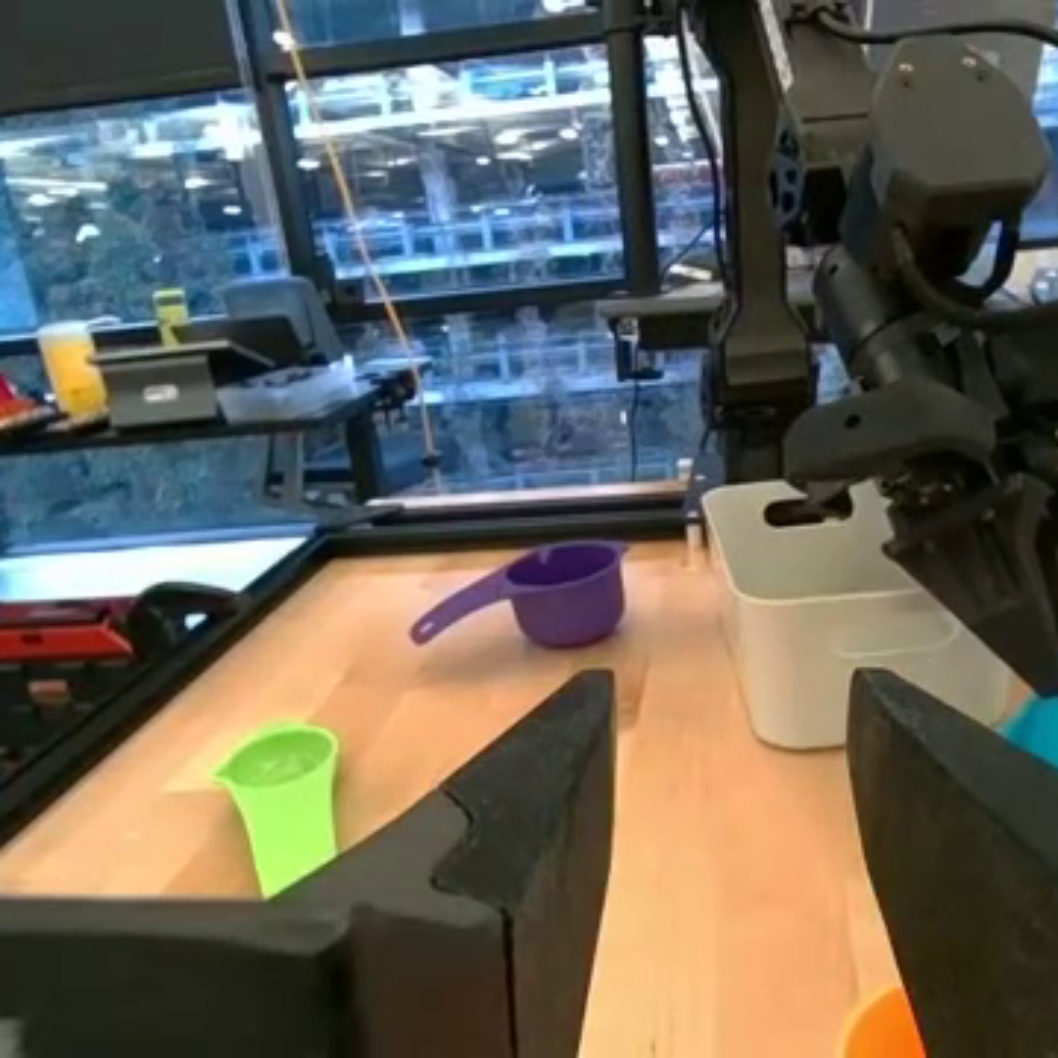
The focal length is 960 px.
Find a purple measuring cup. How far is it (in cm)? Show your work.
Location: (562, 586)
Edges: (454, 595), (621, 595)
Apparent span = 621 - 454 = 167 px
True span: about 10.3 cm
Depth = focal length * true span / apparent span = 960 * 10.3 / 167 = 59.2 cm
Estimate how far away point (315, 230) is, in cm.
332.7
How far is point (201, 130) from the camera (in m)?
3.236
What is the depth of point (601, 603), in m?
0.589
